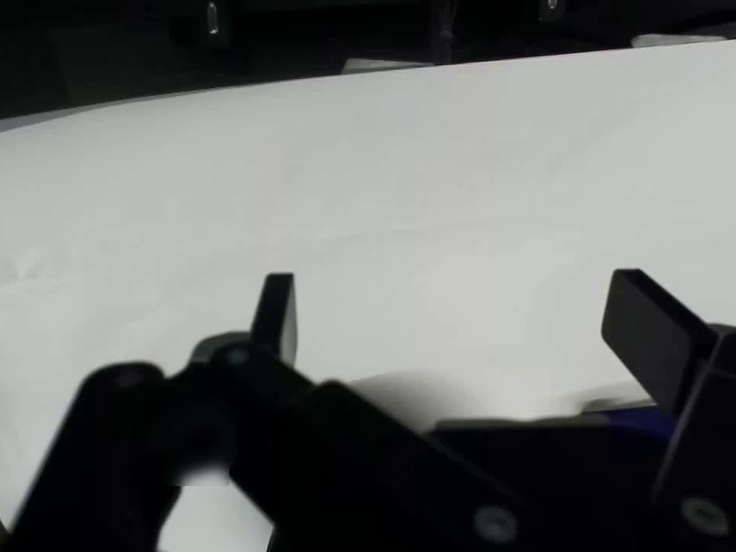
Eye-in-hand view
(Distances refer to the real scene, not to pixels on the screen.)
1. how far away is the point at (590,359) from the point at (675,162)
17.2 centimeters
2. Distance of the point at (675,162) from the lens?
44.5 centimeters
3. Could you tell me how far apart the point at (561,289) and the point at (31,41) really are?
120.3 centimeters
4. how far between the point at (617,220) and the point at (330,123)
24.0 centimeters
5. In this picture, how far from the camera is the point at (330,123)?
42.6 centimeters
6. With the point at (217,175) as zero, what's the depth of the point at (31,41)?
73.4 centimeters
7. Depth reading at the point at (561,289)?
46.0 centimeters
